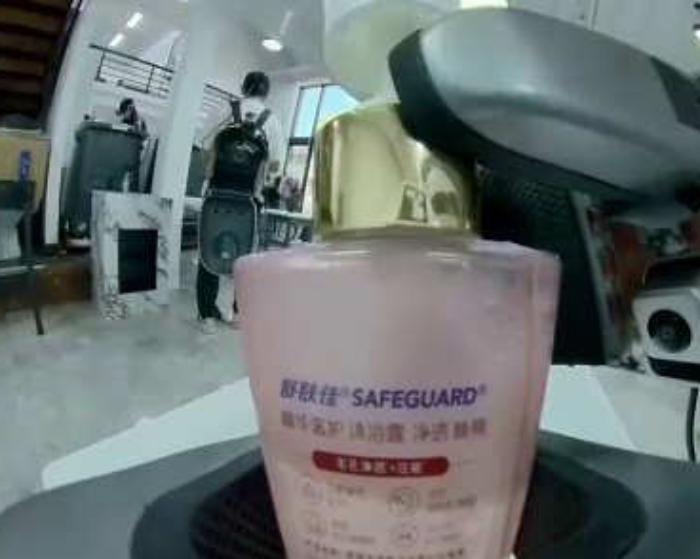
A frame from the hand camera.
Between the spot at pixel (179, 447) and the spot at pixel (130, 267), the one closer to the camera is the spot at pixel (179, 447).
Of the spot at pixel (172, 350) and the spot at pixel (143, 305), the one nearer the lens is the spot at pixel (172, 350).
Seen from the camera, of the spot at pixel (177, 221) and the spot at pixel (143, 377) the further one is the spot at pixel (177, 221).
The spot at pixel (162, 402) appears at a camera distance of 1.11 m.
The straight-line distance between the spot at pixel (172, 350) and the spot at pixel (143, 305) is 0.55 m.
